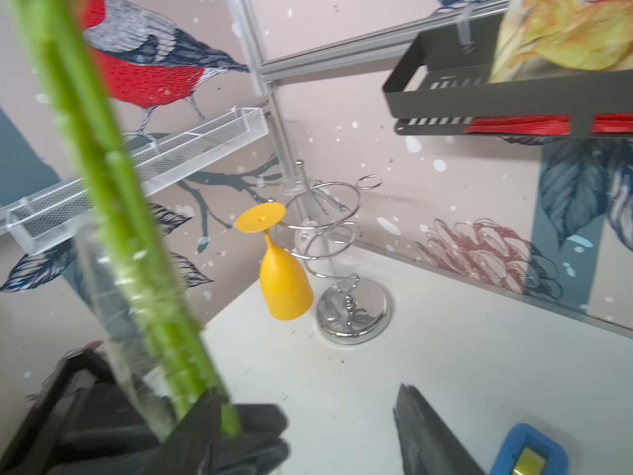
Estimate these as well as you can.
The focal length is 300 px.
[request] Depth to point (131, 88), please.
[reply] around 55.5 cm
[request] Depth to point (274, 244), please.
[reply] around 47.1 cm
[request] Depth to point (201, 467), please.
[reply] around 7.9 cm
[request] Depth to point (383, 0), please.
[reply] around 47.3 cm
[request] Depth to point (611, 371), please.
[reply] around 41.8 cm
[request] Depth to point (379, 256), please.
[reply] around 72.5 cm
